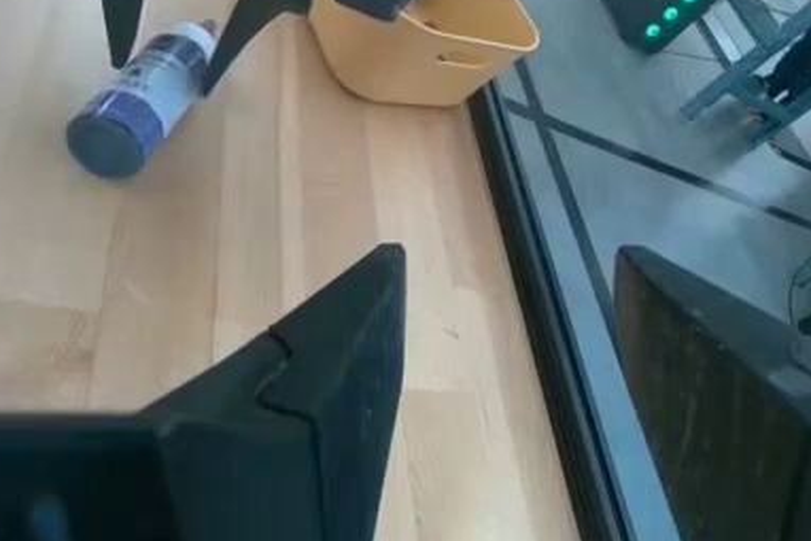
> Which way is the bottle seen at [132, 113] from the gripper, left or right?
I'd say left.
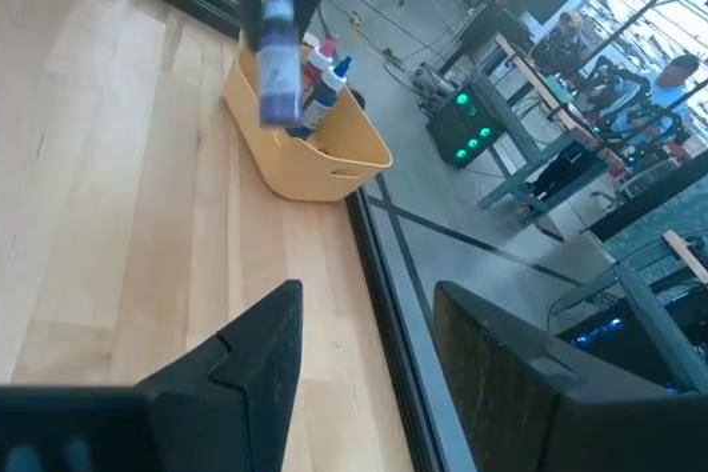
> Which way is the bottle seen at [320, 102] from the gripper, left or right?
I'd say left.
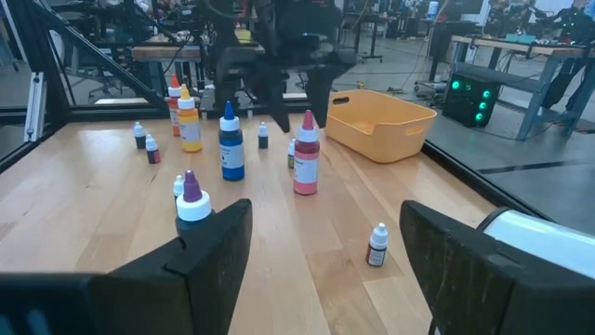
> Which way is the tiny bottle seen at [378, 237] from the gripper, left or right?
I'd say right.
